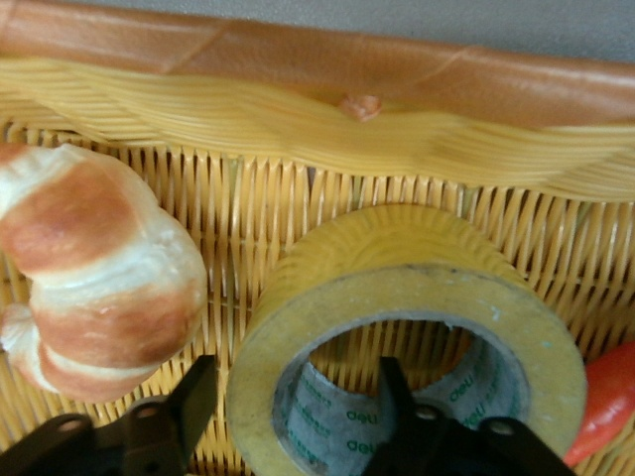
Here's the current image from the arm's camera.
**Question:** I'm wondering how far the spot at pixel column 434, row 425 is from the croissant seen at column 94, row 273. Measure in inches.
**Answer:** 4.2 inches.

**Question:** The croissant seen at column 94, row 273: less than 2 inches from camera?
**Answer:** No.

**Question:** Quick one: depth of the spot at pixel column 183, row 281? Measure in inches.
**Answer:** 4.9 inches.

**Question:** Is the spot at pixel column 352, row 266 out past 7 inches from the camera?
**Answer:** No.

**Question:** Depth to the spot at pixel column 230, row 201, please. Measure in inches.
**Answer:** 5.9 inches.

